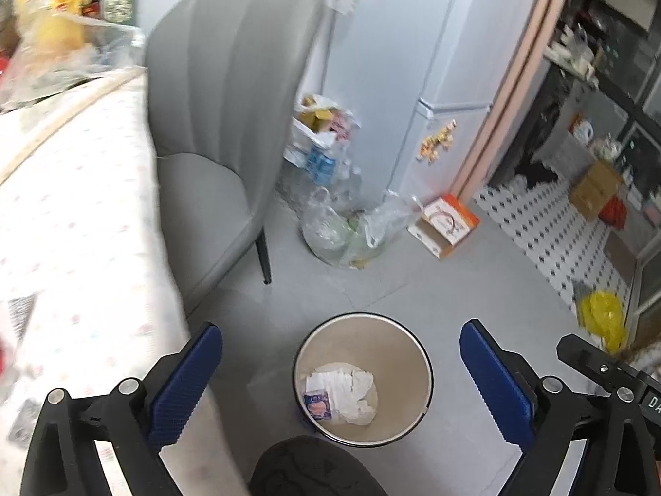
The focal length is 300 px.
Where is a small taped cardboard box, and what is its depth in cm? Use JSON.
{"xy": [446, 221], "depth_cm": 119.3}
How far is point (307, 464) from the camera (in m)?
0.285
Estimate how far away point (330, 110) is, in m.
1.082
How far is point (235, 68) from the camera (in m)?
0.540
